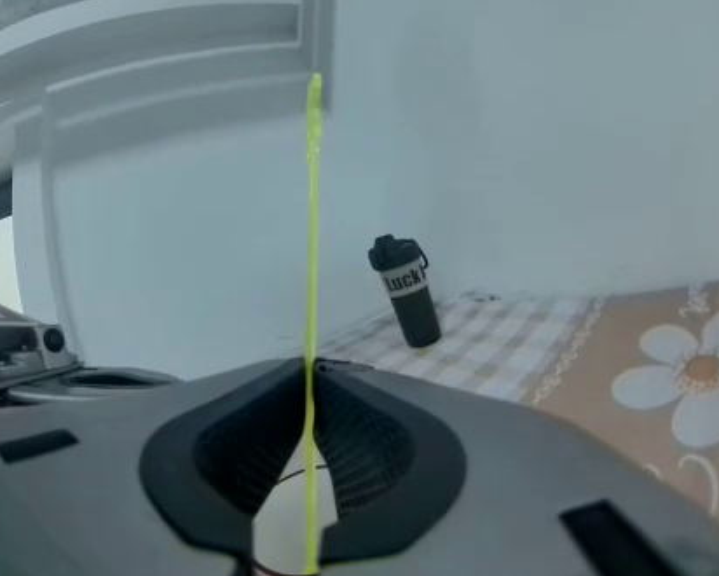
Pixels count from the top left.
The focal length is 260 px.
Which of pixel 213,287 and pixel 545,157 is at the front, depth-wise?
pixel 545,157
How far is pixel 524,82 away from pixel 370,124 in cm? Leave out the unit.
44.8
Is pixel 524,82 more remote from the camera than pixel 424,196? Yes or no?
no
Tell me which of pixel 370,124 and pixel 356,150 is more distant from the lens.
pixel 356,150
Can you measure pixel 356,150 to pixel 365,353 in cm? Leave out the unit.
62.0
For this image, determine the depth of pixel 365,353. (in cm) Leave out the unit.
57.1
